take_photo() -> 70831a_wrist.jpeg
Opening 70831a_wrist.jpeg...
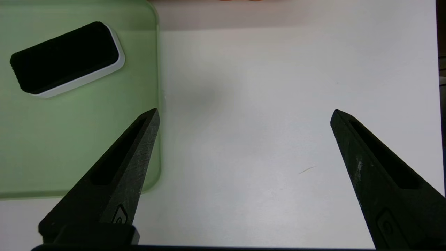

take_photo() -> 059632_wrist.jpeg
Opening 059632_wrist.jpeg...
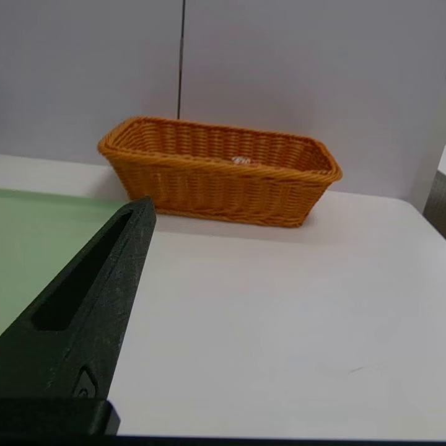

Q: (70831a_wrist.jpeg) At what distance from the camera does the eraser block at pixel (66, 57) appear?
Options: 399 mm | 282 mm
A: 282 mm
